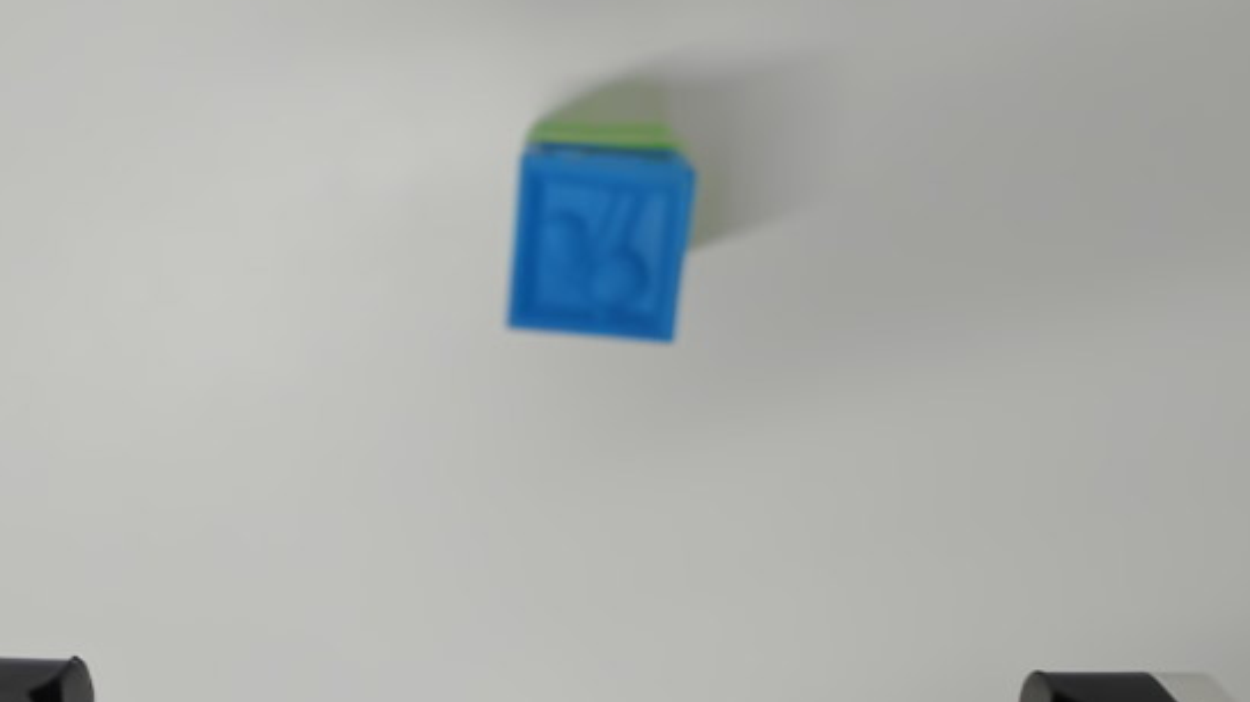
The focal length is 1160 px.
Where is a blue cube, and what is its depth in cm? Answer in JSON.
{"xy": [604, 212], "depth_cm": 35.6}
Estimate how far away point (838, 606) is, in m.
0.509
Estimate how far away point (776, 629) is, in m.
0.512
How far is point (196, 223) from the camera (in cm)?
46.5
